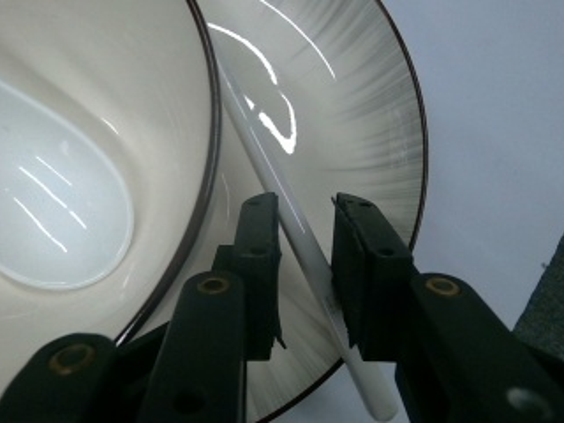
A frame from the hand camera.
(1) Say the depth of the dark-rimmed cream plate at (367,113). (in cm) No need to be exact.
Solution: Approximately 13 centimeters
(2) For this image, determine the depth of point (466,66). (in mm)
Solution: Approximately 162 millimeters
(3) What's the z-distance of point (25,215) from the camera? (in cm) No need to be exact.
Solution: Approximately 10 centimeters
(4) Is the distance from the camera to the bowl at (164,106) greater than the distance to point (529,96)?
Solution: No
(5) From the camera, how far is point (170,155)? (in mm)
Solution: Approximately 118 millimeters
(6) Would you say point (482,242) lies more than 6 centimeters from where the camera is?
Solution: Yes
